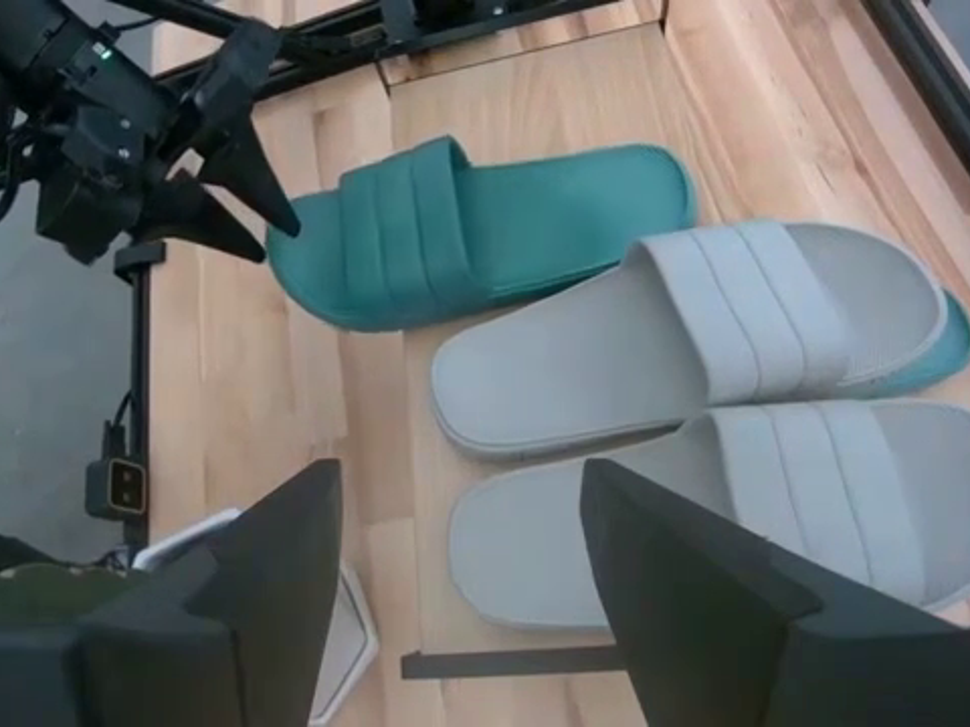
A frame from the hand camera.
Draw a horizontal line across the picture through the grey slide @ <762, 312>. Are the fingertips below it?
Yes.
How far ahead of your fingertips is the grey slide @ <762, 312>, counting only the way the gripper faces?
203 millimeters.
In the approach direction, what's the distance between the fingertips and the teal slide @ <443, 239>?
270 millimeters.
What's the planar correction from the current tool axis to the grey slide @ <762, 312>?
157 millimeters right; 28 millimeters down.
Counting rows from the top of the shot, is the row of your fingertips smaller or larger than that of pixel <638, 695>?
Smaller.
